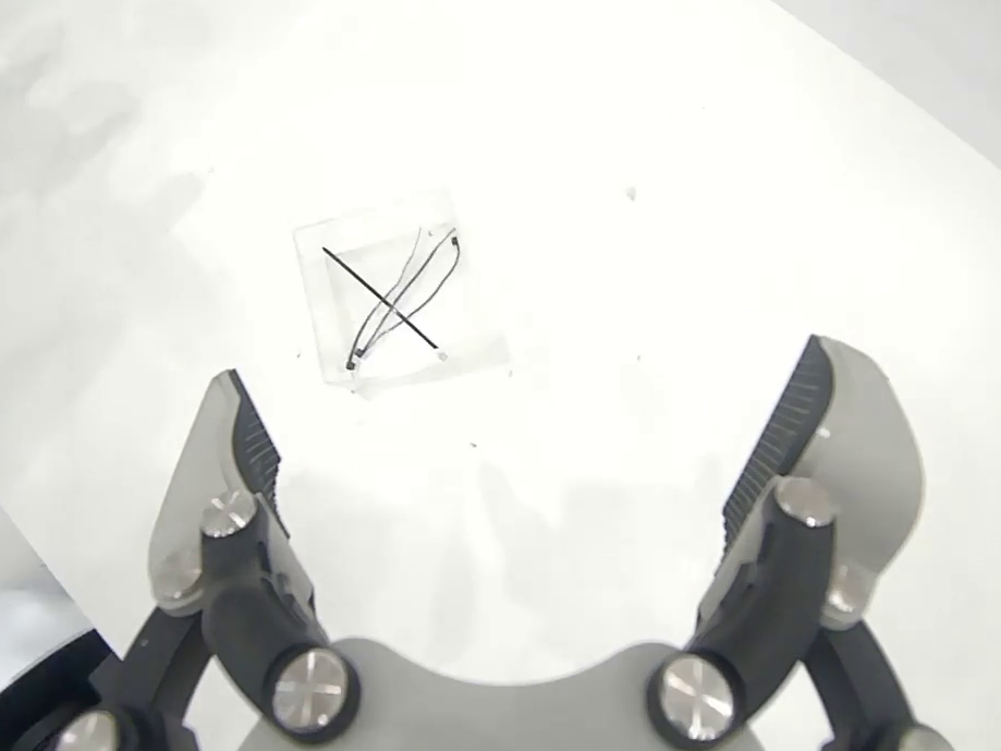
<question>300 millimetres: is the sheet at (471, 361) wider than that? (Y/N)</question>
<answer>N</answer>
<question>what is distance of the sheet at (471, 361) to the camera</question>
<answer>about 12.2 inches</answer>
